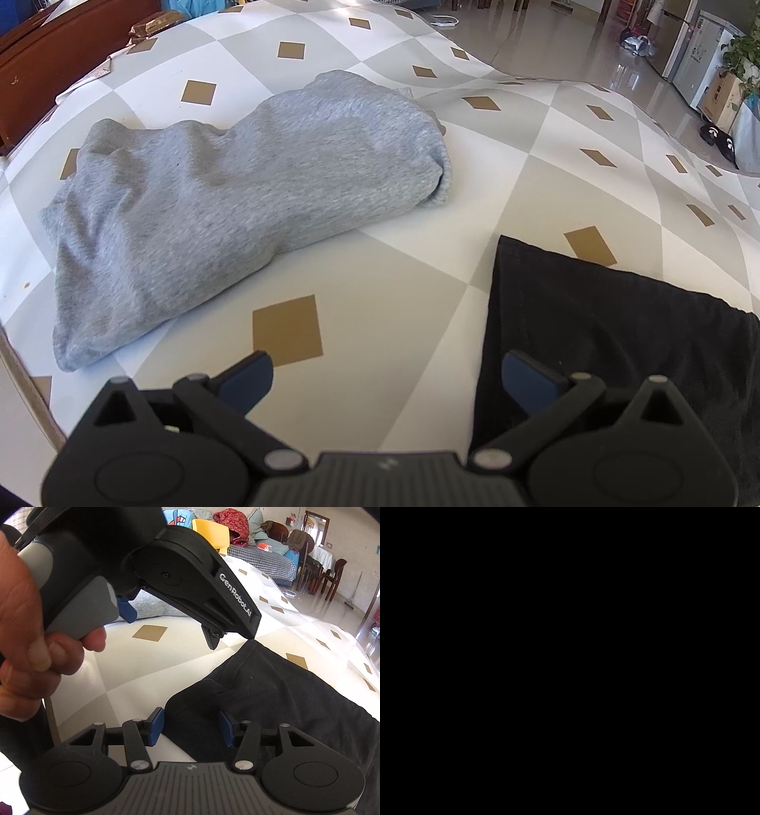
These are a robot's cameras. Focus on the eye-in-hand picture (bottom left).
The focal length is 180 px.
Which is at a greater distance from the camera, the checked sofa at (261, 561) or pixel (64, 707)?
It would be the checked sofa at (261, 561).
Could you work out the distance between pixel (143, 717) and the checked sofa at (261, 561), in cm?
Approximately 156.6 centimeters.
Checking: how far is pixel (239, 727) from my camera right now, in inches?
I'd estimate 3.7 inches.
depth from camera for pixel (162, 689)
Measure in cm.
Roughly 19.1 centimeters from the viewpoint.
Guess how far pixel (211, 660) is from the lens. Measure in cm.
The camera is 23.6 centimeters from pixel (211, 660).
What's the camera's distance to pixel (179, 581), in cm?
Its depth is about 8.6 centimeters.
